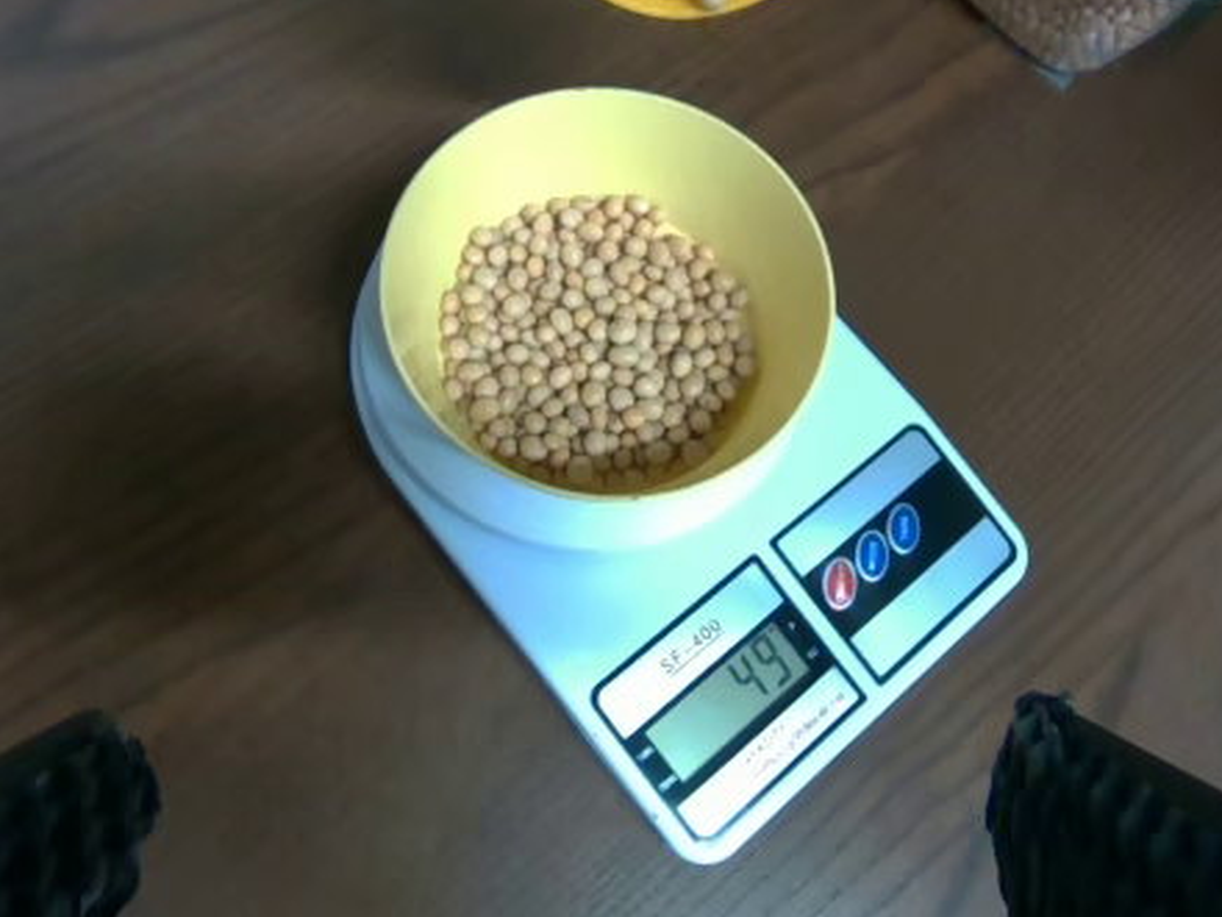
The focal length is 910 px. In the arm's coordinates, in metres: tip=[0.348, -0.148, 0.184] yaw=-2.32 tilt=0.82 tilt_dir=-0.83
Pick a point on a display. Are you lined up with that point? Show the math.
Display: pixel (765, 668)
Going straight down, the gripper lands at: (516, 780)
Gap right in the picture: about 0.073 m
Gap up in the picture: about 0.031 m
Picture right, in the arm's axes = (cos(yaw), sin(yaw)) = (cos(-2.32), sin(-2.32)) = (-0.681, -0.732)
Picture up, in the arm's axes = (-sin(yaw), cos(yaw)) = (0.732, -0.681)
Move = gap right * picture right + gap up * picture up = 0.073 * (-0.681, -0.732) + 0.031 * (0.732, -0.681) = (-0.027, -0.075) m
New position = tip + move = (0.348, -0.148) + (-0.027, -0.075) = (0.321, -0.223) m
Length of the move = sqrt((-0.027)^2 + (-0.075)^2) = 0.080 m
Lined up (within 0.02 m)? 0.080 >= 0.02, so no
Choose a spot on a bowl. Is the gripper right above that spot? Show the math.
Bowl: pixel (573, 143)
Going straight down, the gripper lands at: (516, 780)
Gap right in the picture: about 0.010 m
Gap up in the picture: about 0.176 m
Picture right, in the arm's axes = (cos(yaw), sin(yaw)) = (cos(-2.32), sin(-2.32)) = (-0.681, -0.732)
Picture up, in the arm's axes = (-sin(yaw), cos(yaw)) = (0.732, -0.681)
Move = gap right * picture right + gap up * picture up = 0.010 * (-0.681, -0.732) + 0.176 * (0.732, -0.681) = (0.122, -0.127) m
New position = tip + move = (0.348, -0.148) + (0.122, -0.127) = (0.470, -0.275) m
Length of the move = sqrt(0.122^2 + (-0.127)^2) = 0.176 m
Lined up (within 0.02 m)? 0.176 >= 0.02, so no
